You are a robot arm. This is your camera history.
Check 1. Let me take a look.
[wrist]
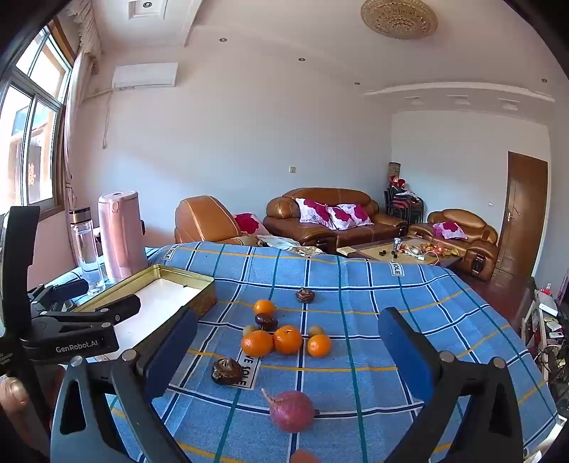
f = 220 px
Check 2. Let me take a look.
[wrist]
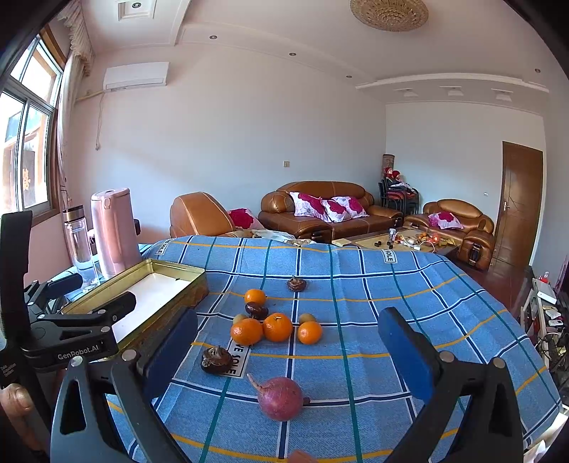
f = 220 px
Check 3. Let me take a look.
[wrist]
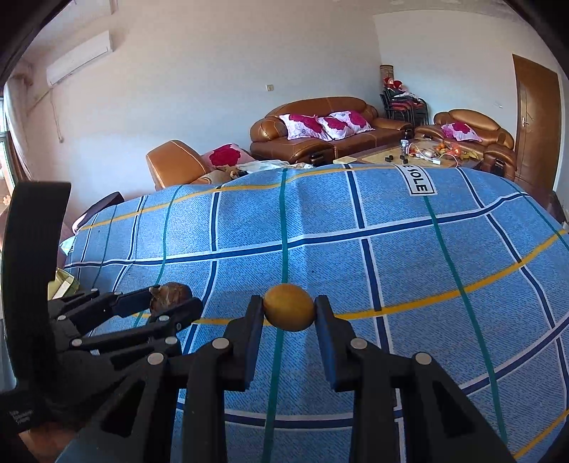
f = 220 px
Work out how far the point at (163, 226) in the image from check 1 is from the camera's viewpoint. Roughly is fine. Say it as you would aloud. eight feet
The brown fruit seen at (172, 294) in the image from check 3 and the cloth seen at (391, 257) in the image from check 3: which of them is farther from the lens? the cloth
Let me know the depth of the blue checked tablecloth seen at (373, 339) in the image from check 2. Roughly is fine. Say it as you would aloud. one foot
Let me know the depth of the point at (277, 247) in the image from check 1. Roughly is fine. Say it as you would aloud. five feet
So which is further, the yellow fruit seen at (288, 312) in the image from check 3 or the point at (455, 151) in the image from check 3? the point at (455, 151) in the image from check 3
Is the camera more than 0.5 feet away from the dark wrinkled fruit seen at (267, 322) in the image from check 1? yes
